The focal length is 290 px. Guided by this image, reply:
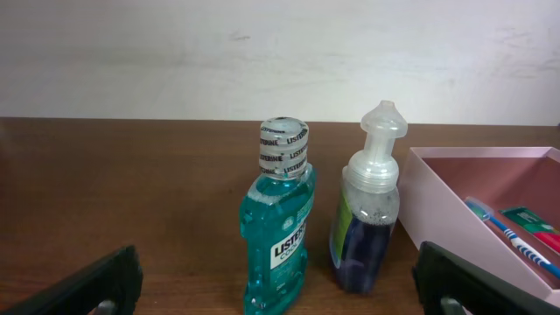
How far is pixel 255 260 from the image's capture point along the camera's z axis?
0.660 ft

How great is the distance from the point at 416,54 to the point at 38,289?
0.681 m

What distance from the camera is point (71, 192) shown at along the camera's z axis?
0.388 metres

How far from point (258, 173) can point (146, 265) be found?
0.206m

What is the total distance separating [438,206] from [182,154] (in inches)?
15.38

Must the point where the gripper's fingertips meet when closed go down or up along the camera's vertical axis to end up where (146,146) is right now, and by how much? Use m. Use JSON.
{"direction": "up", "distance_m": 0.054}

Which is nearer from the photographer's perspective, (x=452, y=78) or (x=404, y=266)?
(x=404, y=266)

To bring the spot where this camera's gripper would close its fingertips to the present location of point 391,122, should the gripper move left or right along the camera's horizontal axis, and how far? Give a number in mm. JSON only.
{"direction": "right", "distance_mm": 83}

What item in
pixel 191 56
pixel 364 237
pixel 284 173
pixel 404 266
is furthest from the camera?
pixel 191 56

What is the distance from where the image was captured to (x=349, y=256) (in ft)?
0.837

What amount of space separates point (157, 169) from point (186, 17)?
0.290m

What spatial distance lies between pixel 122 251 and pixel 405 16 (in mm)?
616

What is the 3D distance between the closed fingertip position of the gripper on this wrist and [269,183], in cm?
9.4

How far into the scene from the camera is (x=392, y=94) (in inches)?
24.32

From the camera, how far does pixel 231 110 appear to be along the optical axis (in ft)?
2.026

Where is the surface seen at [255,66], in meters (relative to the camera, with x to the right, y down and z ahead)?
(-0.050, -0.186, 0.574)

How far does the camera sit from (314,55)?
1.865ft

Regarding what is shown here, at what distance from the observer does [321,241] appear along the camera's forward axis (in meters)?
0.330

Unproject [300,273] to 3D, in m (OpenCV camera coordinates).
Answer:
(0.018, 0.105, 0.257)

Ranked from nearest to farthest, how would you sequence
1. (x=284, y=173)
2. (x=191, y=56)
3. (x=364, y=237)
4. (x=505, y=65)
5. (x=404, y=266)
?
1. (x=284, y=173)
2. (x=364, y=237)
3. (x=404, y=266)
4. (x=191, y=56)
5. (x=505, y=65)

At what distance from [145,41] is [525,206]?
0.679m

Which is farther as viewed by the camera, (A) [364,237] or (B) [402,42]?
(B) [402,42]

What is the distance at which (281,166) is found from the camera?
0.594ft

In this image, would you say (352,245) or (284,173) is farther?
(352,245)

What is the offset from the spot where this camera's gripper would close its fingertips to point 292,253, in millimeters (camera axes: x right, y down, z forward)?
(10, 39, 121)

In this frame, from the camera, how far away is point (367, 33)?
55.3 cm

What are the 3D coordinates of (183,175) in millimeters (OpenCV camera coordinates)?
(-149, 27, 433)
